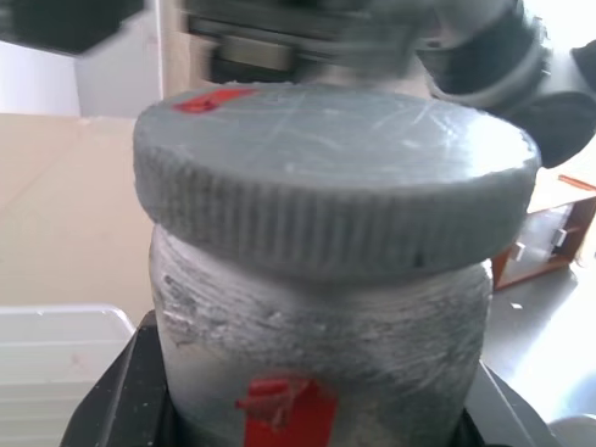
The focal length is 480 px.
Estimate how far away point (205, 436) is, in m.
0.062
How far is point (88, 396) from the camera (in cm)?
6.7
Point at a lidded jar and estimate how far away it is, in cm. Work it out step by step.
Location: (318, 392)
Opposite edges: (159, 325), (483, 325)
Apparent span = 483 - 159 = 324 px
True span ~ 4.0 cm
Distance = focal length * true span / apparent span = 480 * 4.0 / 324 = 5.9 cm
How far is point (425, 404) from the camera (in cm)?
5.8
